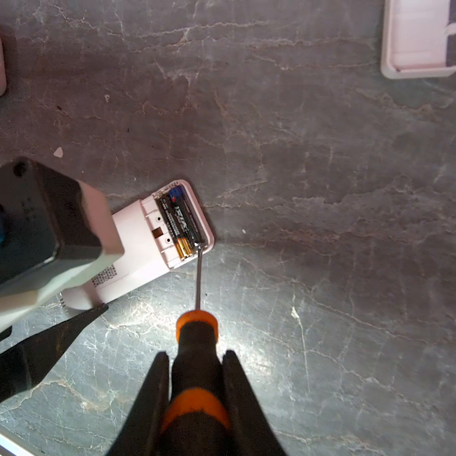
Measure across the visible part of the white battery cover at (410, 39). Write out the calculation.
Actual span ≈ 3.9 cm
Opposite edges: (382, 39), (448, 39)
Span in pixels = 448 - 382 = 66 px
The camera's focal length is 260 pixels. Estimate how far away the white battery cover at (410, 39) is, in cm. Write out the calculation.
Distance = focal length × actual span / span in pixels = 260 × 3.9 / 66 = 15.4 cm
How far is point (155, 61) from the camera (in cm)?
19.8
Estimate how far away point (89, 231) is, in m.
0.09
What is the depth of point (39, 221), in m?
0.07
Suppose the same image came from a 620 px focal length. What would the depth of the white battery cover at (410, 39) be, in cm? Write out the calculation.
Distance = focal length × actual span / span in pixels = 620 × 3.9 / 66 = 36.6 cm
